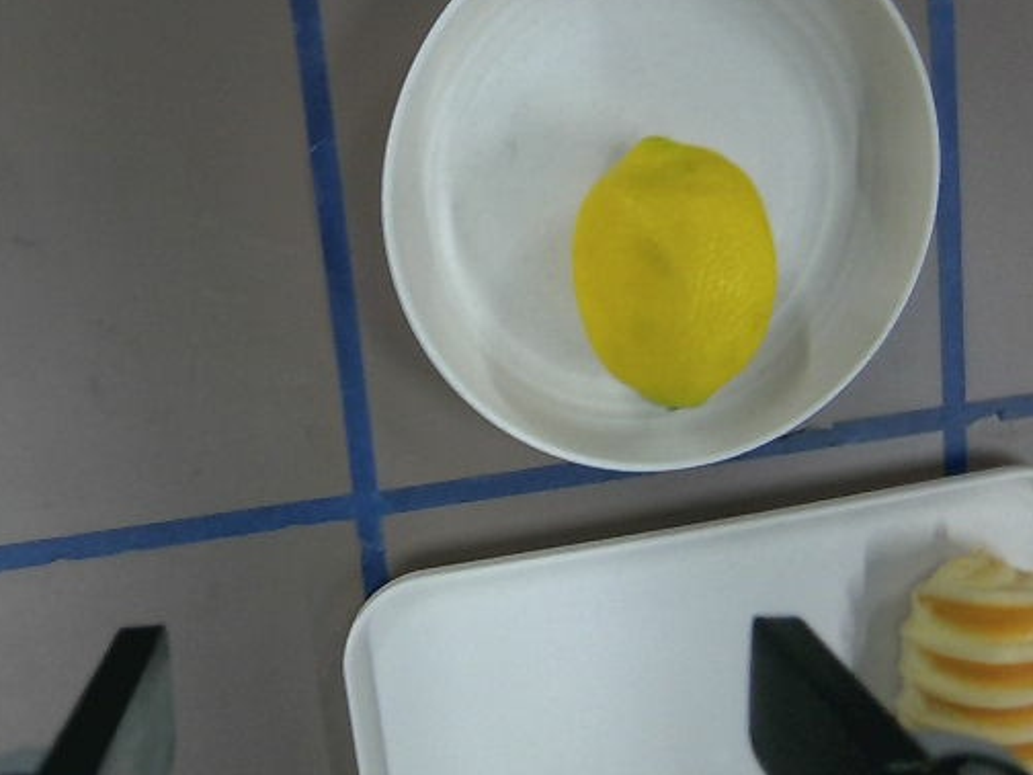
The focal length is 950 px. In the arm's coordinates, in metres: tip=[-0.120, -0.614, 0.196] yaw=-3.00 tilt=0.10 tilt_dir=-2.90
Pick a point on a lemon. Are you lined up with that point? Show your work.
Lemon: pixel (677, 273)
Spot straight below the gripper: (366, 400)
Error right in the picture ~ 0.091 m
Error up in the picture ~ 0.051 m
Picture right, in the arm's axes = (cos(yaw), sin(yaw)) = (cos(-3.00), sin(-3.00)) = (-0.990, -0.141)
Picture up, in the arm's axes = (-sin(yaw), cos(yaw)) = (0.141, -0.990)
Move = error right * picture right + error up * picture up = 0.091 * (-0.990, -0.141) + 0.051 * (0.141, -0.990) = (-0.083, -0.063) m
Target = tip + move = (-0.120, -0.614) + (-0.083, -0.063) = (-0.203, -0.677) m
Length of the move = sqrt((-0.083)**2 + (-0.063)**2) = 0.104 m
Lined up (within 0.02 m)? 0.104 >= 0.02, so no
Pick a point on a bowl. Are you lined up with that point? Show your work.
Bowl: pixel (695, 17)
Spot straight below the gripper: (366, 400)
Error right in the picture ~ 0.121 m
Error up in the picture ~ 0.137 m
Picture right, in the arm's axes = (cos(yaw), sin(yaw)) = (cos(-3.00), sin(-3.00)) = (-0.990, -0.141)
Picture up, in the arm's axes = (-sin(yaw), cos(yaw)) = (0.141, -0.990)
Move = error right * picture right + error up * picture up = 0.121 * (-0.990, -0.141) + 0.137 * (0.141, -0.990) = (-0.100, -0.153) m
Target = tip + move = (-0.120, -0.614) + (-0.100, -0.153) = (-0.220, -0.767) m
Length of the move = sqrt((-0.100)**2 + (-0.153)**2) = 0.183 m
Lined up (within 0.02 m)? 0.183 >= 0.02, so no
